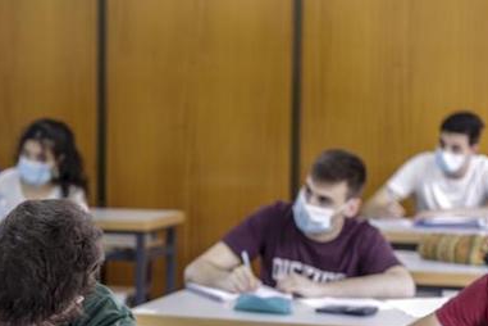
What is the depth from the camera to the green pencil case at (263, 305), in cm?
392.4
